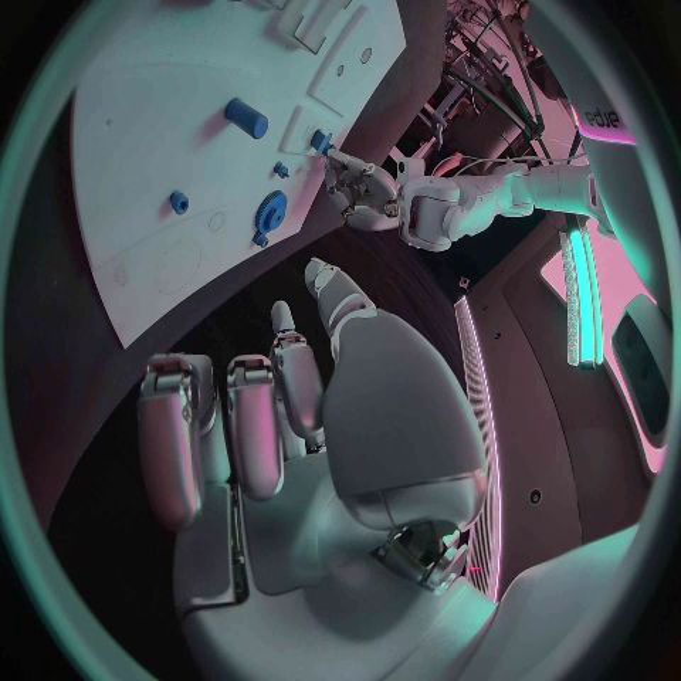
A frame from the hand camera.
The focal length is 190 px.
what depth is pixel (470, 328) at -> 207.2 cm.
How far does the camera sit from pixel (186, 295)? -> 20.8 cm.
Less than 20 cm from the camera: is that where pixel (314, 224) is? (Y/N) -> N.
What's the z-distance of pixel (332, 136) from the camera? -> 24.1 cm.
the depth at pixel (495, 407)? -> 124.4 cm.
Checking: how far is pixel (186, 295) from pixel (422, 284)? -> 233.4 cm.
